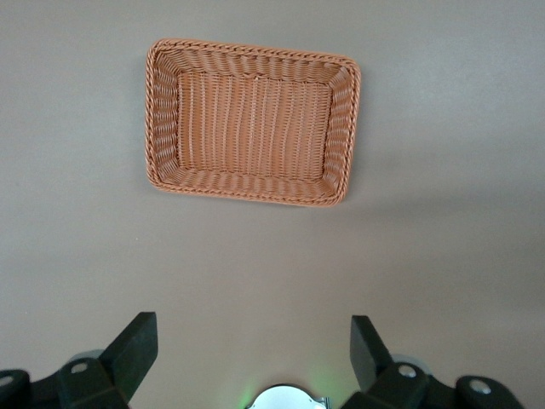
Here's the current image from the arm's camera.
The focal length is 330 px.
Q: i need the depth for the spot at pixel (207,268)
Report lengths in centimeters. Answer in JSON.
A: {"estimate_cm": 66.6}
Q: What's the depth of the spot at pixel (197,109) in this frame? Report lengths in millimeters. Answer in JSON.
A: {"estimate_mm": 592}
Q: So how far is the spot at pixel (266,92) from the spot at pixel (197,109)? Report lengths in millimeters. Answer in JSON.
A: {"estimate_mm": 129}
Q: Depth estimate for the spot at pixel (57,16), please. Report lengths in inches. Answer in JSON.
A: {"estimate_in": 22.3}
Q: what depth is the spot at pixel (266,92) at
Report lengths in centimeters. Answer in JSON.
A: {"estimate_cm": 58.5}
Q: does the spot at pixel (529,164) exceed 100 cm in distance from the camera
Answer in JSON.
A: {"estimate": false}
